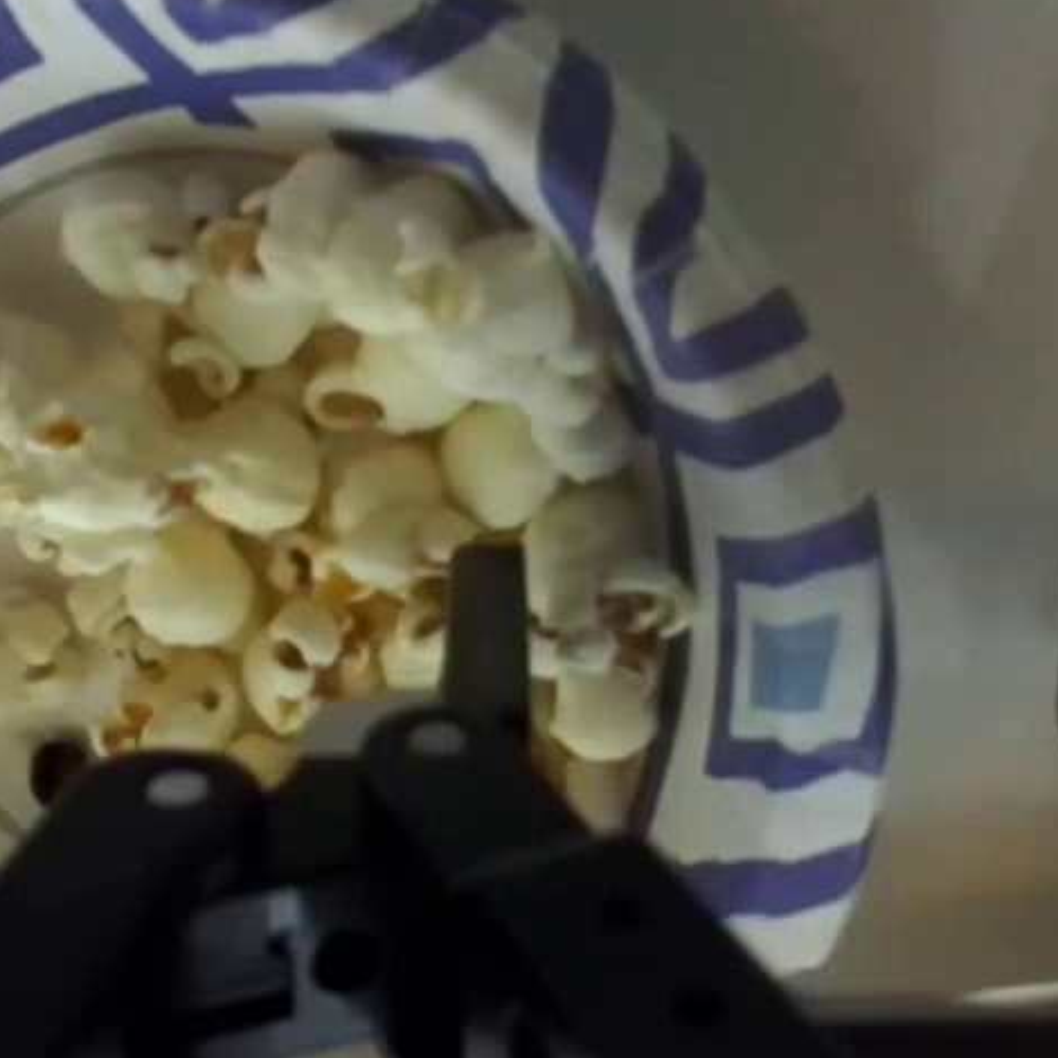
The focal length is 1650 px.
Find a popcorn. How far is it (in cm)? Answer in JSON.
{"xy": [190, 581], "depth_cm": 18.3}
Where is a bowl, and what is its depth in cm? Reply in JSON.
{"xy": [50, 23], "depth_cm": 15.0}
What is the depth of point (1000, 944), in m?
0.192
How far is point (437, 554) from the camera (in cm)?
17.7
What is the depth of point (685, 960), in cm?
9.1
